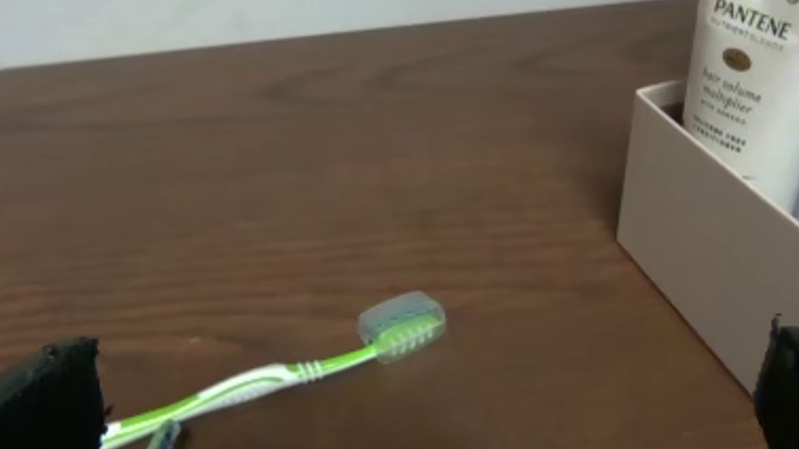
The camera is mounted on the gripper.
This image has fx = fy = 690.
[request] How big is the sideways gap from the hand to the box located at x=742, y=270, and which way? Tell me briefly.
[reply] Estimate: 12.8cm right.
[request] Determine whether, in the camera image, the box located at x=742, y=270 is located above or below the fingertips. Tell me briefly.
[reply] The box located at x=742, y=270 appears above the fingertips in the camera image.
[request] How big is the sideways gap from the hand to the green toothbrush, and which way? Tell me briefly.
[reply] Estimate: 0.5cm left.
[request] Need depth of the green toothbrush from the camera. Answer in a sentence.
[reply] Its depth is about 31.7cm.
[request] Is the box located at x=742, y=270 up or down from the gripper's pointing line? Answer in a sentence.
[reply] It's down.
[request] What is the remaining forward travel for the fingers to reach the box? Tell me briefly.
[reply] 14.4cm in the pointing direction.
